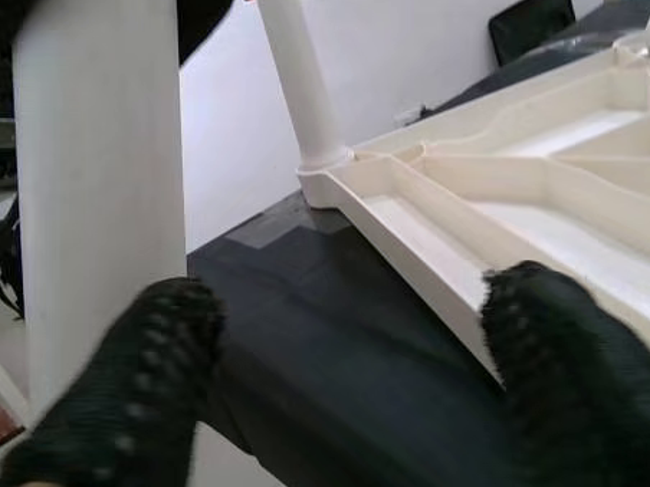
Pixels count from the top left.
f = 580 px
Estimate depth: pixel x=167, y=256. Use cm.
approximately 11.8 centimeters
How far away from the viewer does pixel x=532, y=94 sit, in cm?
approximately 52.7 centimeters
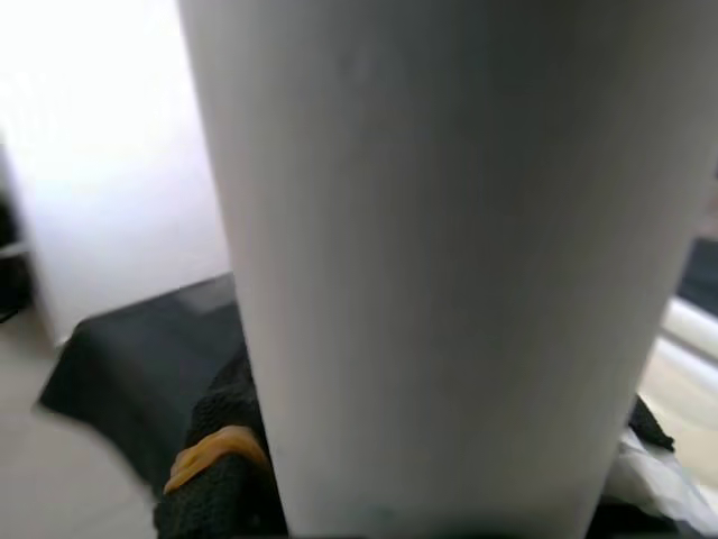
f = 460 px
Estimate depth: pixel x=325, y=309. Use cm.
approximately 5.1 centimeters
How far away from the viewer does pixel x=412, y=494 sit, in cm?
approximately 6.1 centimeters
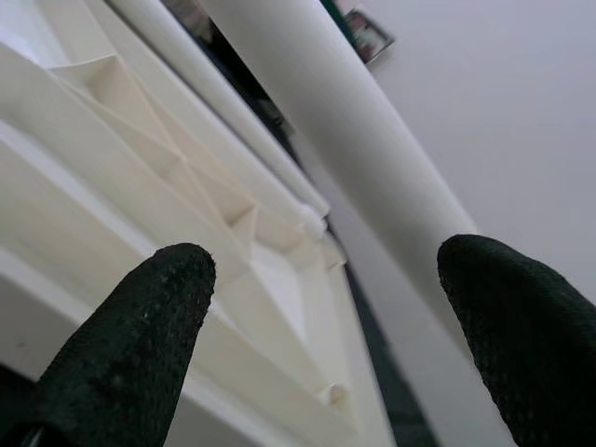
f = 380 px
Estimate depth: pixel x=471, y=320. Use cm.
approximately 8.4 centimeters
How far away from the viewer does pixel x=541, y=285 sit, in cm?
approximately 7.0 centimeters
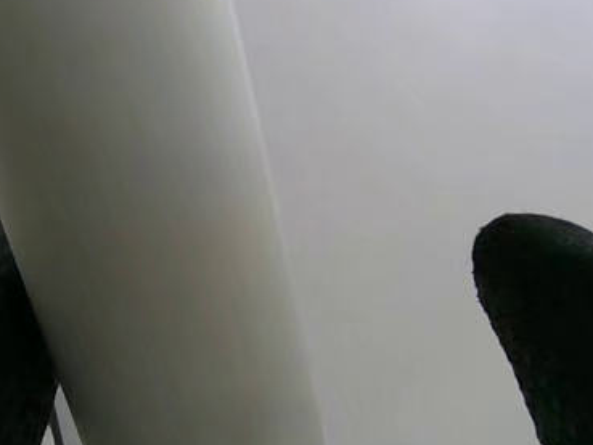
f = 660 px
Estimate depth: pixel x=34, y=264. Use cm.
approximately 7.6 centimeters
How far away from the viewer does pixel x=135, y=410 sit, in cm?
approximately 8.1 centimeters
